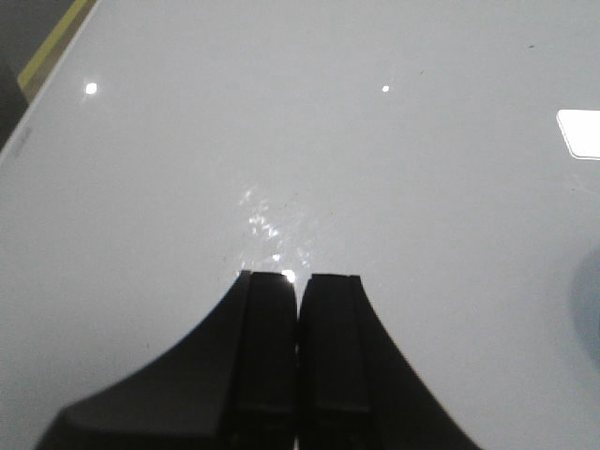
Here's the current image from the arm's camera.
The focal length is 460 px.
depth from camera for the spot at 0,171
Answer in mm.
491
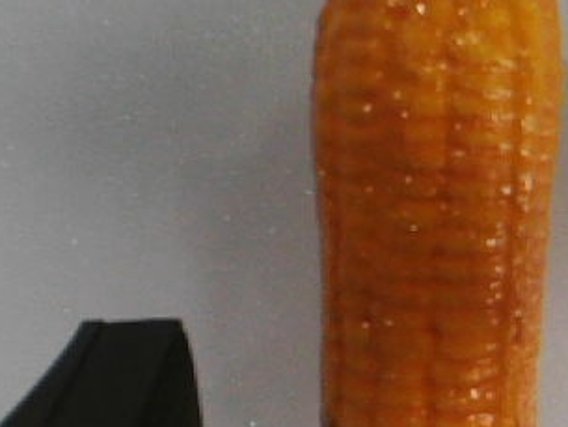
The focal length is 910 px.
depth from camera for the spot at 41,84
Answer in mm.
207
